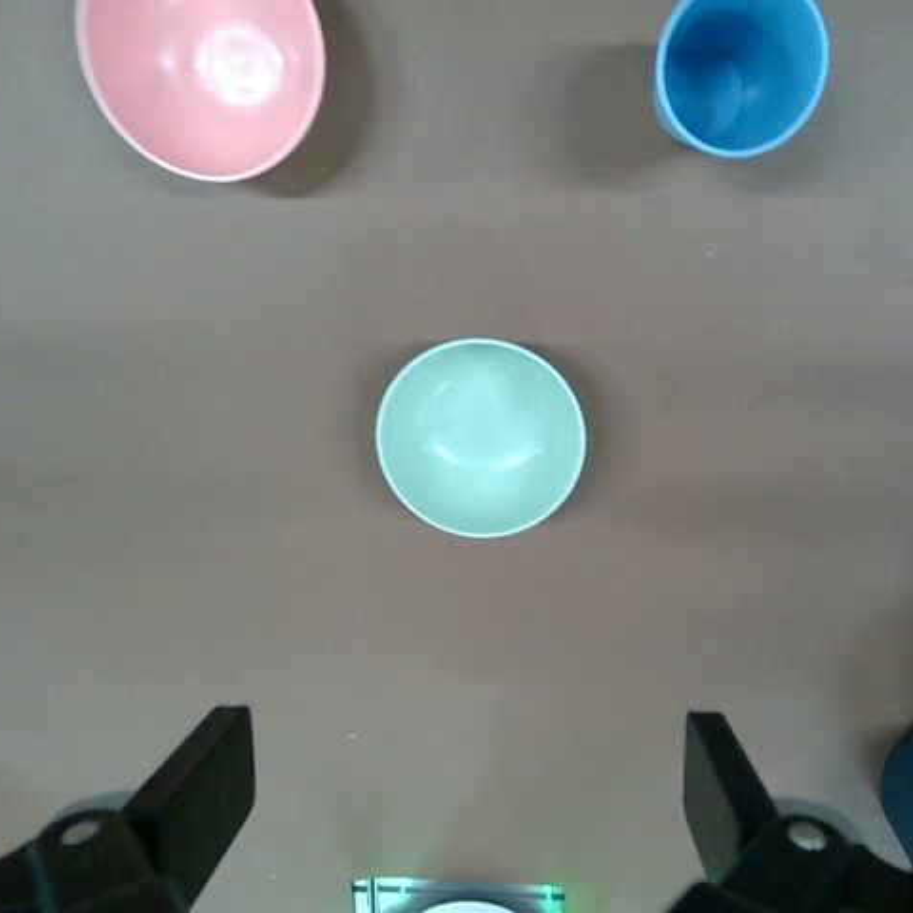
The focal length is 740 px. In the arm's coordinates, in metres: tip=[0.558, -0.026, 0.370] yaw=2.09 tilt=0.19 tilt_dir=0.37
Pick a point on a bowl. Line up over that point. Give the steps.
Bowl: pixel (478, 423)
Spot straight below the gripper: (516, 390)
Gap right in the image ≈ -0.028 m
Gap up in the image ≈ -0.024 m
Image right, in the arm's axes = (cos(yaw), sin(yaw)) = (cos(2.09), sin(2.09)) = (-0.496, 0.868)
Image up, in the arm's axes = (-sin(yaw), cos(yaw)) = (-0.868, -0.496)
Move = gap right × image right + gap up × image up = -0.028 × (-0.496, 0.868) + (-0.024) × (-0.868, -0.496) = (0.035, -0.012) m
Goal = tip + move = (0.558, -0.026) + (0.035, -0.012) = (0.593, -0.038) m
Distance to move = √(0.035² + (-0.012)²) = 0.037 m
Lined up before moving (within 0.02 m)? 0.037 ≥ 0.02, so no
